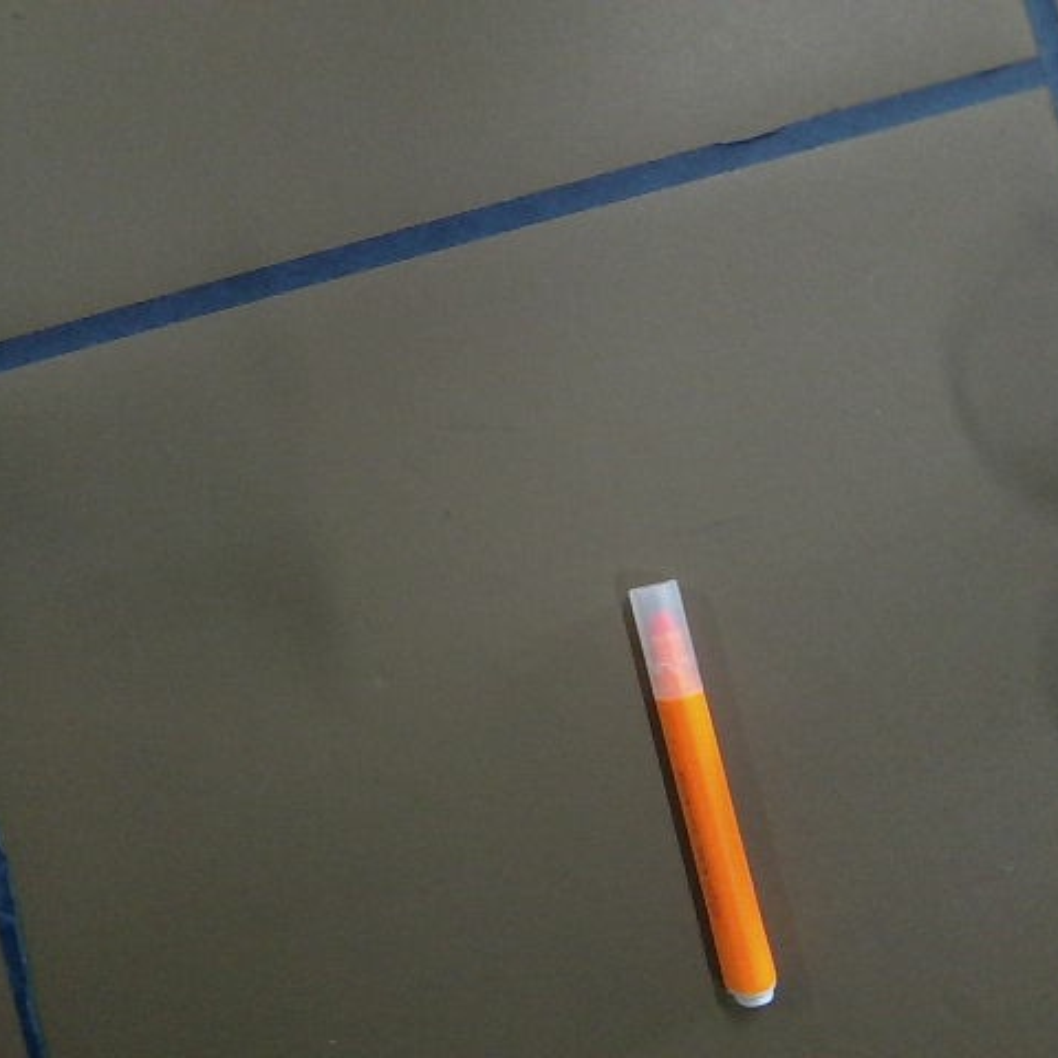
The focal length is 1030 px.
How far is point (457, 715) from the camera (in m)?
0.33
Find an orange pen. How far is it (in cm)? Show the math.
Pixel: (693, 748)
Endpoints: (651, 584), (757, 1005)
Size in pixels = √((757 - 651)² + (1005 - 584)²) = 434 px
Physical size ≈ 13.3 cm
Distance = focal length · physical size / size in pixels = 1030 · 13.3 / 434 = 31.6 cm
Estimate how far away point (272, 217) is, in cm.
33.9
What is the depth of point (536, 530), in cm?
33.1
